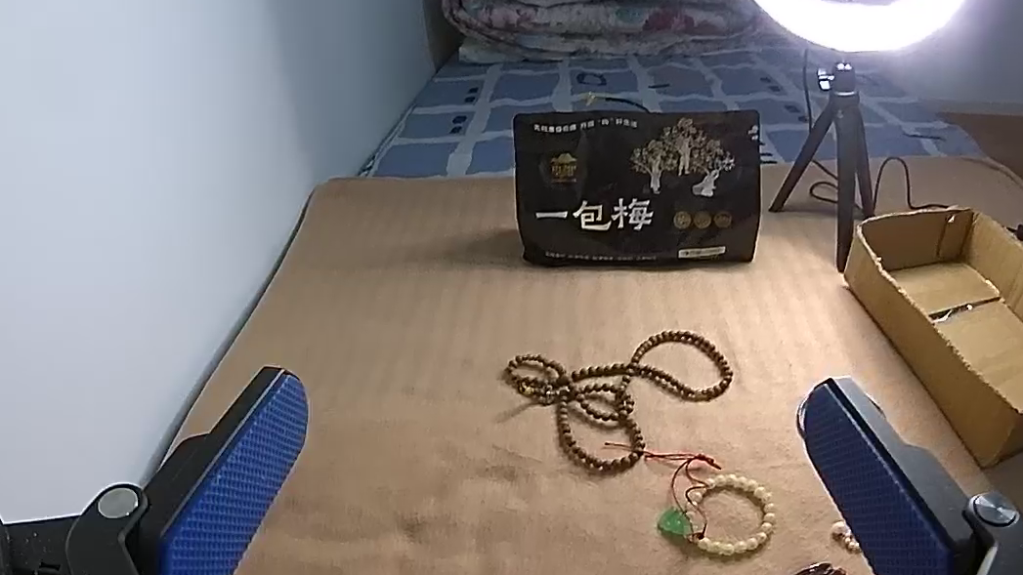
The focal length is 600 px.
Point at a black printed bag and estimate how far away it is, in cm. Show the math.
Pixel: (639, 188)
Endpoints: (514, 187), (760, 189)
Apparent size = sqrt((760 - 514)^2 + (189 - 187)^2) = 246 px
Real size ≈ 24.0 cm
Distance = focal length * real size / apparent size = 600 * 24.0 / 246 = 58.5 cm
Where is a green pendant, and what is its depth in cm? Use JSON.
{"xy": [674, 522], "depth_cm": 33.7}
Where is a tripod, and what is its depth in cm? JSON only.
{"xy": [847, 124], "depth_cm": 55.1}
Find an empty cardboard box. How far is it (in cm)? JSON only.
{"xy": [986, 331], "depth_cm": 44.0}
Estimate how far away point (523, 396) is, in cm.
44.8
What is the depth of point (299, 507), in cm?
35.3
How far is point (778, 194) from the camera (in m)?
0.67
